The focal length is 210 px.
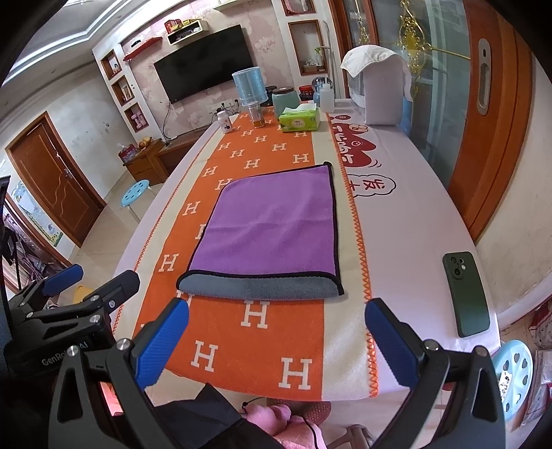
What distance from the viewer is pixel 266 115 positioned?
88.0cm

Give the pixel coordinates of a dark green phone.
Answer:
(466,294)

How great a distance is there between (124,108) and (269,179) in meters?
2.88

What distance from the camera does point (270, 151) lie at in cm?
63.2

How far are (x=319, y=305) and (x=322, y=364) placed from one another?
3.56 inches

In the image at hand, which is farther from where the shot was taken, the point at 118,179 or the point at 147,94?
the point at 118,179

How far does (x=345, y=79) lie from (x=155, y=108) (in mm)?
2280

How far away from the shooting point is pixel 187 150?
2.15 metres

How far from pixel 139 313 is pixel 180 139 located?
2508 mm

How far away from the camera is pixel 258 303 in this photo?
13.02 inches

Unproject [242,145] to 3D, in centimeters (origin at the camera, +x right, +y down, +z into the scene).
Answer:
(-12.6, -34.0, 71.8)

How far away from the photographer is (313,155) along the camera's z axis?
564 mm

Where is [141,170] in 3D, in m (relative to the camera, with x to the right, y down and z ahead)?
(-1.754, -0.870, 2.239)

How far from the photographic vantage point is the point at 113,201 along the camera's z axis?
8.563 feet

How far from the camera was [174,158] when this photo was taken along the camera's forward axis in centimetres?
223.9

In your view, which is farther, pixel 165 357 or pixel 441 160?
pixel 441 160

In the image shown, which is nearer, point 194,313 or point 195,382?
point 195,382

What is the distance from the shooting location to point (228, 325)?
0.32 m
